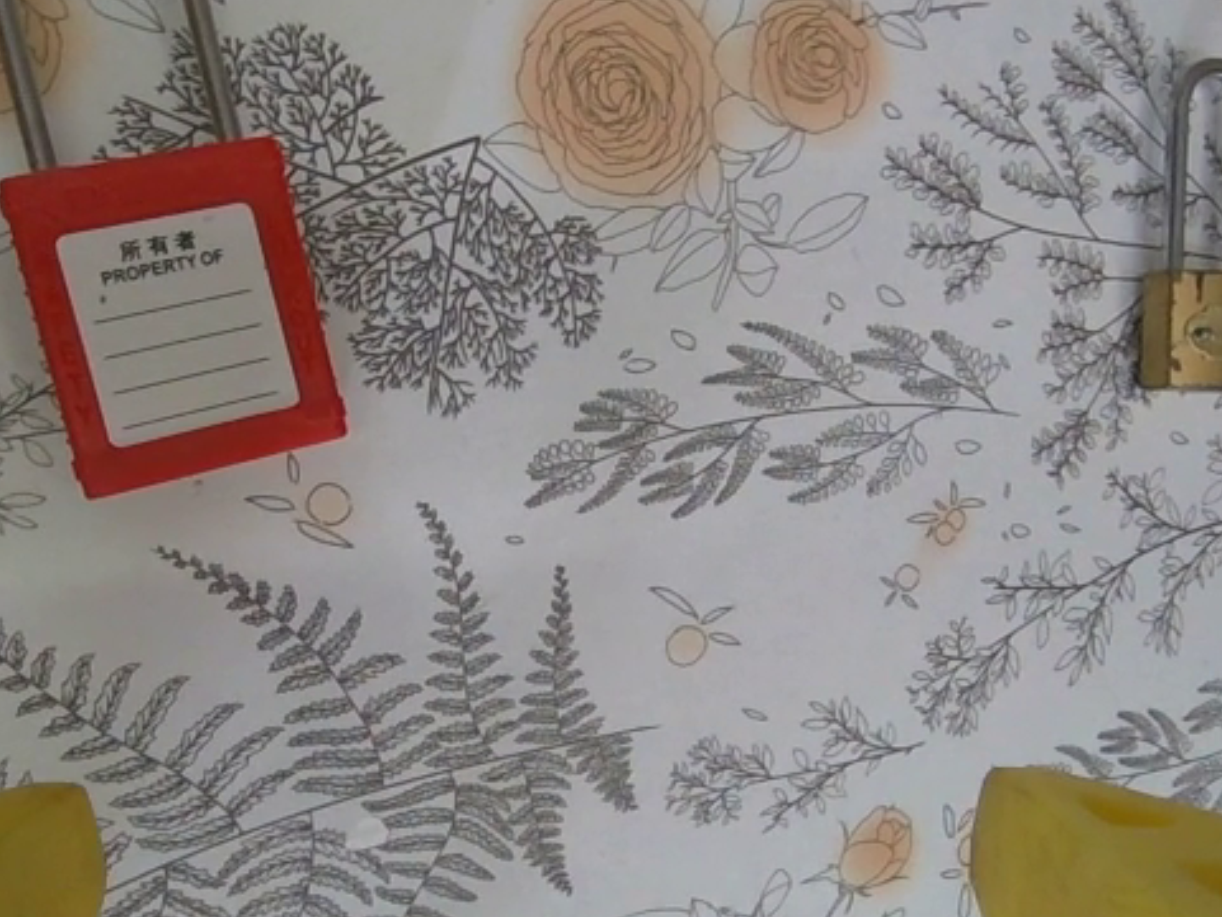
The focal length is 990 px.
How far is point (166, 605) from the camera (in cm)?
15.9
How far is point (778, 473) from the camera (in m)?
0.19
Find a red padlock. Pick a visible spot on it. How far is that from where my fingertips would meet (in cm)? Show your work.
Where the fingertips would meet: at (530, 826), depth ≈ 9.4 cm
Red padlock: at (166, 273), depth ≈ 13.8 cm
Forward = object depth − fingertip depth = 13.8 − 9.4 = 4.4 cm
Right of the fingertips ≈ -5.0 cm
Down from the fingertips ≈ -6.1 cm
Distance = √(forward² + right² + down²) = √(4.4² + (-5.0)² + (-6.1)²) = 9.0 cm
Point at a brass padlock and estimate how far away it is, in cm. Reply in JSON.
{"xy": [1205, 321], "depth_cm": 21.1}
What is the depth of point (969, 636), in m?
0.21
